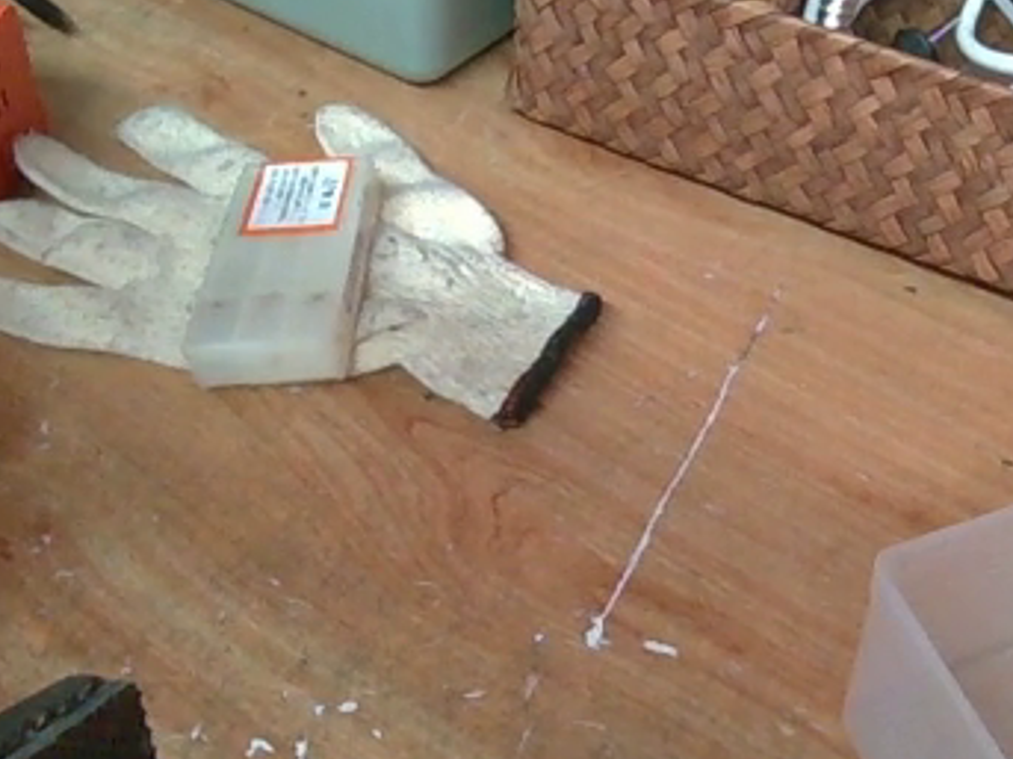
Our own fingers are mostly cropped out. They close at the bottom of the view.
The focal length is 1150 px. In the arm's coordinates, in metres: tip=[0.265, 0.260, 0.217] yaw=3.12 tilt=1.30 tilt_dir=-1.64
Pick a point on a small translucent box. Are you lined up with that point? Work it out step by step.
Small translucent box: at (287, 276)
Where the gripper would land if lowered straight down: below the picture
Error right in the picture ≈ -0.107 m
Error up in the picture ≈ 0.238 m
Picture right, in the arm's axes = (cos(yaw), sin(yaw)) = (cos(3.12), sin(3.12)) = (-1.000, 0.022)
Picture up, in the arm's axes = (-sin(yaw), cos(yaw)) = (-0.022, -1.000)
Move = error right × picture right + error up × picture up = -0.107 × (-1.000, 0.022) + 0.238 × (-0.022, -1.000) = (0.102, -0.240) m
New position = tip + move = (0.265, 0.260) + (0.102, -0.240) = (0.367, 0.020) m
Length of the move = √(0.102² + (-0.240)²) = 0.261 m
Lined up (within 0.02 m)? 0.261 ≥ 0.02, so no
